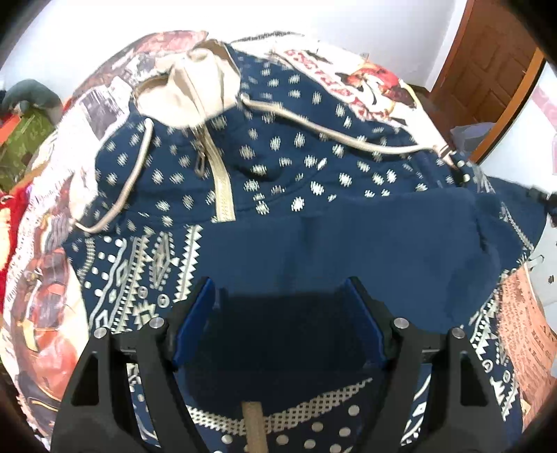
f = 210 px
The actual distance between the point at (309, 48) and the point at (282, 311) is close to 45.7 centimeters.
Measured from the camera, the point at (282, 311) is 13.6 centimeters away.
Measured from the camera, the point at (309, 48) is 32.1 centimeters away.
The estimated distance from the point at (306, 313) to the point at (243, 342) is 4.8 centimeters.
